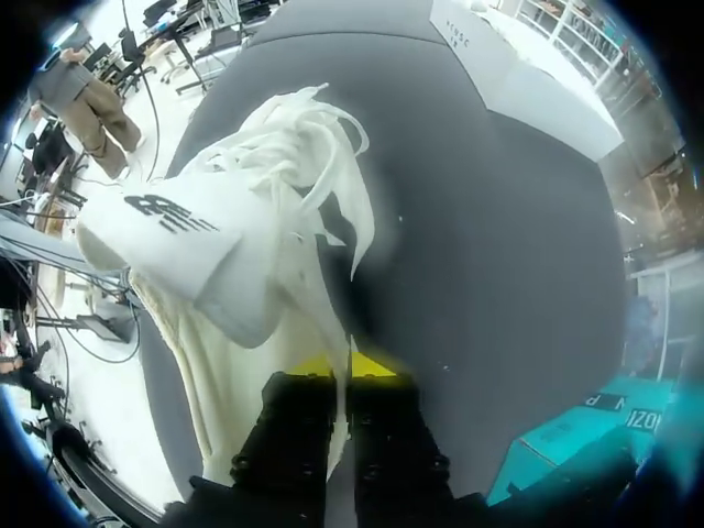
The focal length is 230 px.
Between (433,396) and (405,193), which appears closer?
(433,396)

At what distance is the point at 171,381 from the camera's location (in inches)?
6.46

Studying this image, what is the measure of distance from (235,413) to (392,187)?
0.728 ft

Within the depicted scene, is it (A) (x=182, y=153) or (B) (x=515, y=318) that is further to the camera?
(A) (x=182, y=153)

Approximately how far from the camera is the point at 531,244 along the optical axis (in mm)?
176

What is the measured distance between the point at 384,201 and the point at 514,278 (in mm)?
139

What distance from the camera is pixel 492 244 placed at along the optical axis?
0.581ft

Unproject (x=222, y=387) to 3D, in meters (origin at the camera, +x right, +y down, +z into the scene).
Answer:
(-0.091, 0.090, 0.139)

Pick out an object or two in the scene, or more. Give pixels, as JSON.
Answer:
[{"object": "tongue", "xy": [188, 235]}, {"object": "shoe", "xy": [254, 253]}, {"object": "laces", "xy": [320, 132]}]

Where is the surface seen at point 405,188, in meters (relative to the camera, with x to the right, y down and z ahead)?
(0.052, -0.067, 0.187)

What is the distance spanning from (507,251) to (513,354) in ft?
0.32

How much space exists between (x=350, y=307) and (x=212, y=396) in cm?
12.9

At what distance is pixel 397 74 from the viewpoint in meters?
0.22

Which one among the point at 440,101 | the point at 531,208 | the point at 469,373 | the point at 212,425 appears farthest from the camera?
the point at 440,101

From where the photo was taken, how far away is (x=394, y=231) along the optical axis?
18.1 centimetres

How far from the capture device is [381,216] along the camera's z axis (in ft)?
0.60

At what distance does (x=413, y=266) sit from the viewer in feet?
0.58

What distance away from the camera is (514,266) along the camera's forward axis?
0.568 feet
